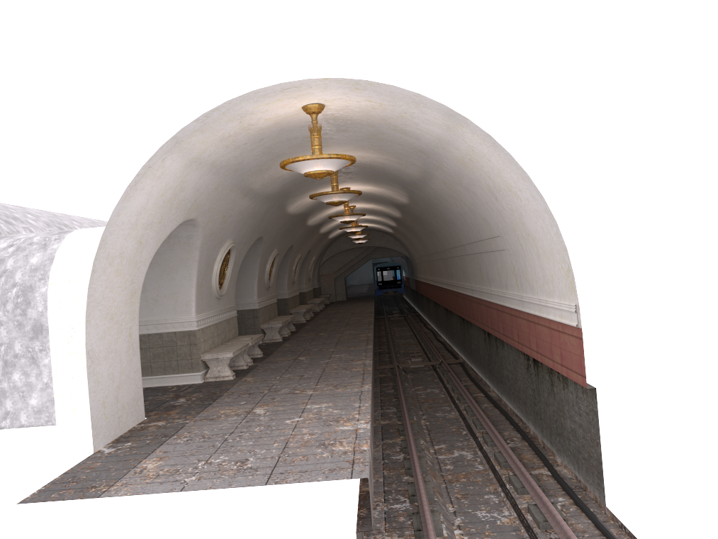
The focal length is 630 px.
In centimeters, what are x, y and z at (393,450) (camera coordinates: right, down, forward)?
(54, 281, 977)

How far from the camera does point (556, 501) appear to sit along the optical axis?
7233mm

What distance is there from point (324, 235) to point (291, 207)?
40.0ft

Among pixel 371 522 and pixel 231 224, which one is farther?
pixel 231 224

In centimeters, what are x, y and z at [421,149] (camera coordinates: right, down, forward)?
(98, -187, 986)

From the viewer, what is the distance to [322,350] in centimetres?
1471

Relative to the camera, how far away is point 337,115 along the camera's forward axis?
8789 mm

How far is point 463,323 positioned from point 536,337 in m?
8.51

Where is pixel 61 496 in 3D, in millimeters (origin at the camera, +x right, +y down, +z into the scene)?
(-2699, 2060, 5703)

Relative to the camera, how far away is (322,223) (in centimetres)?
2380

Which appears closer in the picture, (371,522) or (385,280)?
(371,522)

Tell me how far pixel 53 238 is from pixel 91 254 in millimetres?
879

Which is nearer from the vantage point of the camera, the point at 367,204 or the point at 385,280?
the point at 367,204

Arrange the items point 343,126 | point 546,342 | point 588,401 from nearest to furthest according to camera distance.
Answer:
point 588,401
point 546,342
point 343,126

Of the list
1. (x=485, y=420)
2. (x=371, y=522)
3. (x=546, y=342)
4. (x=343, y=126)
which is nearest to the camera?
(x=371, y=522)

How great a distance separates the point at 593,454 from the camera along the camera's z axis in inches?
287

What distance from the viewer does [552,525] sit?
638 centimetres

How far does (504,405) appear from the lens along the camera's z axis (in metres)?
12.1

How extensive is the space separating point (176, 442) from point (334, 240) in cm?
2779

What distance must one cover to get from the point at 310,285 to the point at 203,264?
19.7m

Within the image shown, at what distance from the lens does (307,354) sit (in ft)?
46.5

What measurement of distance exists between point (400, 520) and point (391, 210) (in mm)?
14861

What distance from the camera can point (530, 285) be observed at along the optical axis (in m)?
9.09
